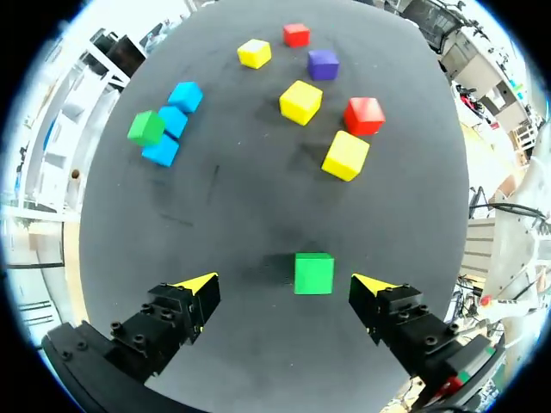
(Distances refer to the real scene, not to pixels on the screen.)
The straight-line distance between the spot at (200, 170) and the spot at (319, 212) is 13.3 cm.
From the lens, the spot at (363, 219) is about 16.3 cm away.
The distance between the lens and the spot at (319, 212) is 16.7 cm.
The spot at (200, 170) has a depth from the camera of 18.0 cm.
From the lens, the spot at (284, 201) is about 17.0 cm away.
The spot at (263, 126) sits 17.9 cm from the camera.
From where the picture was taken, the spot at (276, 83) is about 18.4 cm away.
